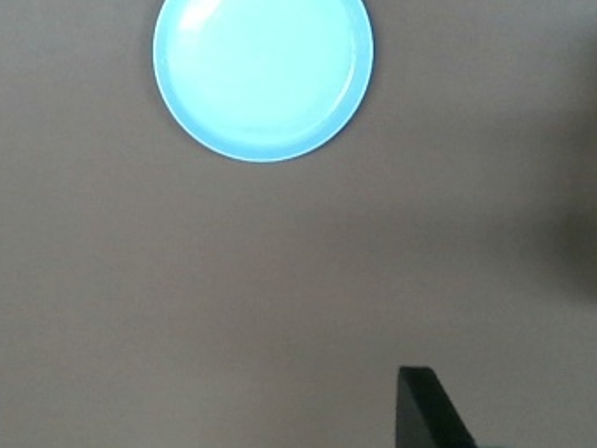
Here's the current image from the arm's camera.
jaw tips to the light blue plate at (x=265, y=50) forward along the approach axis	43 centimeters
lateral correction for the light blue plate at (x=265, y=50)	Right
